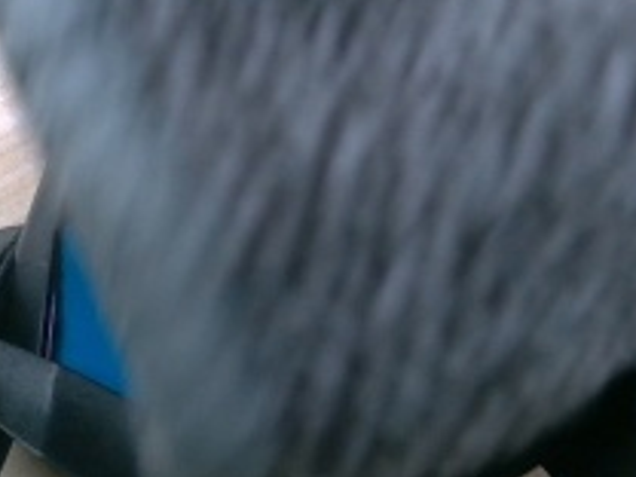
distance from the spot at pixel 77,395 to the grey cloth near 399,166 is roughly 4 cm
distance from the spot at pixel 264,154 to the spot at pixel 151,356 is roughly 2 cm
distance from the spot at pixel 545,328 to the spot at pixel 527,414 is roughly 1 cm
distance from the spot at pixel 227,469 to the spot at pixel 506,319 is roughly 3 cm
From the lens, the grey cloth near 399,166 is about 6 cm away.
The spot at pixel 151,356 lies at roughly 6 cm from the camera.
